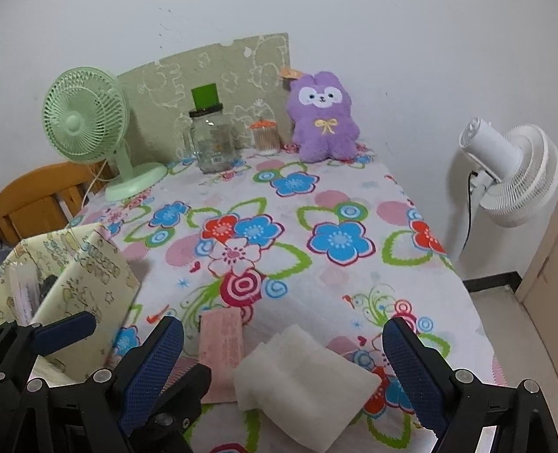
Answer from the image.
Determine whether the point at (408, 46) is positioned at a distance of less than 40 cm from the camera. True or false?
False
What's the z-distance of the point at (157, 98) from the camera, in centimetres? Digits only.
58.1
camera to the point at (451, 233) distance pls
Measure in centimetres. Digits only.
79.5
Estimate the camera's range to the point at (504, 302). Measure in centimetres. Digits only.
91.0
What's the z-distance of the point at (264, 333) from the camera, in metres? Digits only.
0.224
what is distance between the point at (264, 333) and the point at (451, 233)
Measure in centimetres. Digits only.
84.0
